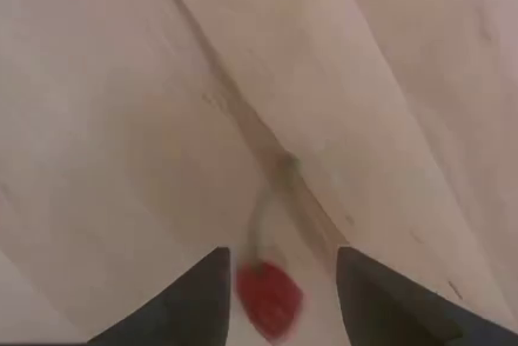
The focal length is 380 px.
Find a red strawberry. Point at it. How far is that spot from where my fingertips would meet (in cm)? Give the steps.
Where the fingertips would meet: pixel (289, 258), depth ≈ 10.9 cm
Red strawberry: pixel (270, 293), depth ≈ 13.3 cm
Ahead = object depth - fingertip depth = 13.3 - 10.9 = 2.4 cm
Right of the fingertips ≈ -0.4 cm
Down from the fingertips ≈ 1.6 cm
Straight-line distance = √(ahead² + right² + down²) = √(2.4² + (-0.4)² + 1.6²) = 2.9 cm
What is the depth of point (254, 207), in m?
0.135
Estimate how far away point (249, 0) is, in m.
0.118
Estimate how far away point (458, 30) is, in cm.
12.9
